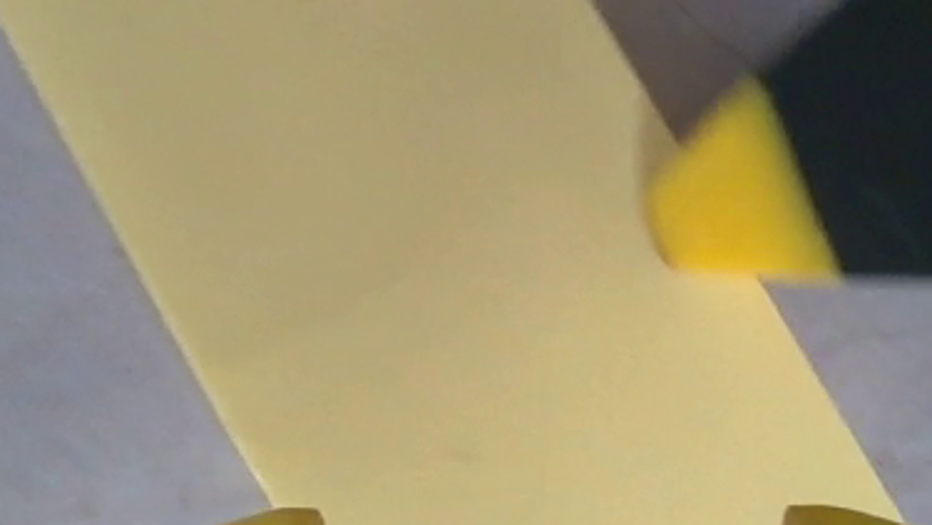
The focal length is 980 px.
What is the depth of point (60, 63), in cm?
15.1
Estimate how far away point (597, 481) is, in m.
0.19
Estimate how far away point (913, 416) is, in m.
0.23
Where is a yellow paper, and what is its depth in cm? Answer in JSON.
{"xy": [351, 113], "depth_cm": 17.3}
